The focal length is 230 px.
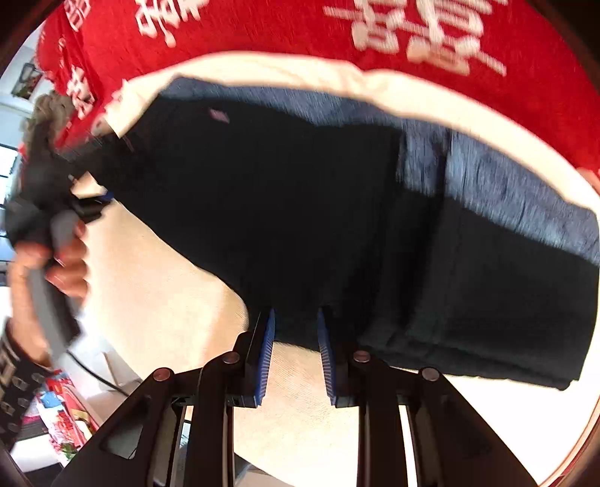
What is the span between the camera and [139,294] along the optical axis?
0.217 metres

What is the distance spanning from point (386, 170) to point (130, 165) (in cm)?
26.0

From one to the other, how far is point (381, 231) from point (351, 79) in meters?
0.173

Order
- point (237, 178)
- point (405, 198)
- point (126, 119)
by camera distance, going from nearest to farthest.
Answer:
point (405, 198), point (237, 178), point (126, 119)

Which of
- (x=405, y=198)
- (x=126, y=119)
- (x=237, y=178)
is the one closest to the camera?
(x=405, y=198)

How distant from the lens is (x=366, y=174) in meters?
0.143

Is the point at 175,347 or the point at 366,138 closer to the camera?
the point at 366,138

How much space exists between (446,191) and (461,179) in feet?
0.053

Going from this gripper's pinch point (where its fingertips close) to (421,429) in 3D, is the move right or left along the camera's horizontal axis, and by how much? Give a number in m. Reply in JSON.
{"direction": "right", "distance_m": 0.038}

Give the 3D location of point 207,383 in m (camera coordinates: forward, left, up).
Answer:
(0.062, 0.028, -0.041)

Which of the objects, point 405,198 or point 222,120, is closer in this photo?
point 405,198

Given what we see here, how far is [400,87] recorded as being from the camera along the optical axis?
0.160 metres

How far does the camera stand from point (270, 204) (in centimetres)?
16.8

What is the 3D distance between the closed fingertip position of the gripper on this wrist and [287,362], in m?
0.069

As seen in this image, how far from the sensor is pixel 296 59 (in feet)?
0.641

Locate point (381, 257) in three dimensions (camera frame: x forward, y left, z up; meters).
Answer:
(0.131, -0.052, -0.001)

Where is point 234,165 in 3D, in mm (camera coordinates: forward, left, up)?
(177, 49, 75)

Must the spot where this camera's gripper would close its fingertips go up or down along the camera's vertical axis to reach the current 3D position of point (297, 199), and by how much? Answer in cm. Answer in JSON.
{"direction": "up", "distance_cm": 7.6}

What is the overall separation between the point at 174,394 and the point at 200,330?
0.146 metres

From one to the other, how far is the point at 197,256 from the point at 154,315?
9.1cm

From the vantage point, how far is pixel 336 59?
0.612 ft

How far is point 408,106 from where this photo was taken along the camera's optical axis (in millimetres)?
158

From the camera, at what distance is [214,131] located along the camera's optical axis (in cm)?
18.6

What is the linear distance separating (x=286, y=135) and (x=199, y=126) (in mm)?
96

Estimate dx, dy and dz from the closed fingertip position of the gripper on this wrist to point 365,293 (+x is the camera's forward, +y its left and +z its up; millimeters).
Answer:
(6, -42, 13)

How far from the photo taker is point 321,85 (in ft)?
0.628

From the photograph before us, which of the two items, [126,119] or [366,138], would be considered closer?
[366,138]
